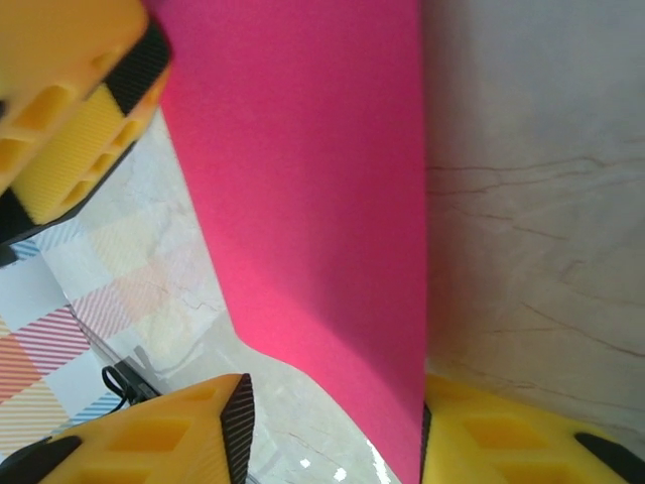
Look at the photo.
The front-to-back separation from the spot at (438, 178) back to the spot at (392, 431) is 0.04 meters.
By my estimate, the sheet at (312, 182) is 0.09 meters from the camera.
The spot at (412, 182) and the spot at (131, 293) differ in depth, and the closer of them is the spot at (412, 182).
Of the two, the spot at (390, 123) and the spot at (261, 201), the one nearest the camera is the spot at (390, 123).
Relative to the camera, the spot at (110, 161) sits at a depth of 0.12 meters.
